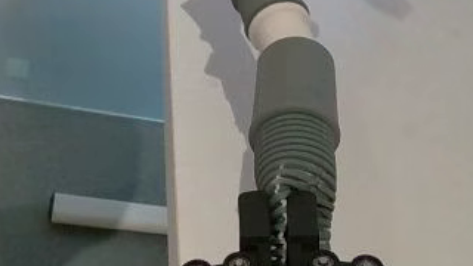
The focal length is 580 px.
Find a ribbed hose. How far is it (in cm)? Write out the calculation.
Position in the image: (296, 144)
Edges: (257, 178), (335, 180)
Apparent size = √((335 − 257)² + (180 − 178)²) = 78 px
Actual size ≈ 2.4 cm
Distance from the camera = focal length × actual size / apparent size = 580 × 2.4 / 78 = 17.8 cm
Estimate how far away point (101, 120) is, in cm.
163.1
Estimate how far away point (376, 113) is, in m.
0.422
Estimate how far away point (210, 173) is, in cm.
32.1
